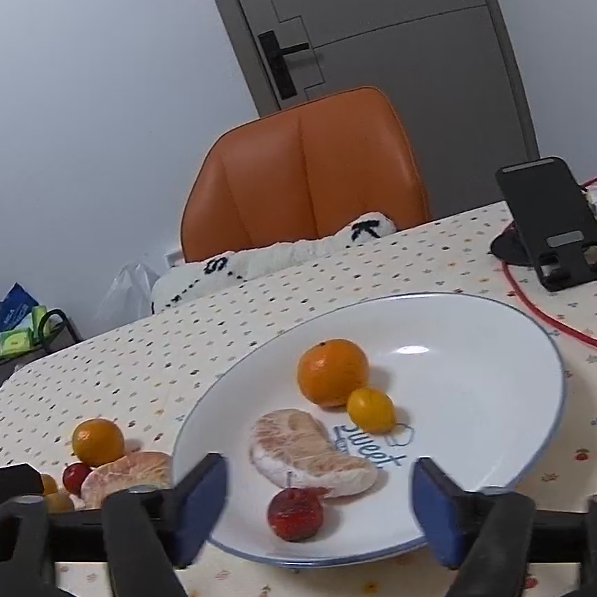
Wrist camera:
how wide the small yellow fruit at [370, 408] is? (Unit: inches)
1.2 in
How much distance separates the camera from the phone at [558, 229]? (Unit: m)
0.362 m
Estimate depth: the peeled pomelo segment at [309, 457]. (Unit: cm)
25.7 cm
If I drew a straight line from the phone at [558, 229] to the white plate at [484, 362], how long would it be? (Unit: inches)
6.1 in
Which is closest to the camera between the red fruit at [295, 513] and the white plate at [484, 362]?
The red fruit
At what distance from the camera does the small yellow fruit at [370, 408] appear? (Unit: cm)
27.2 cm
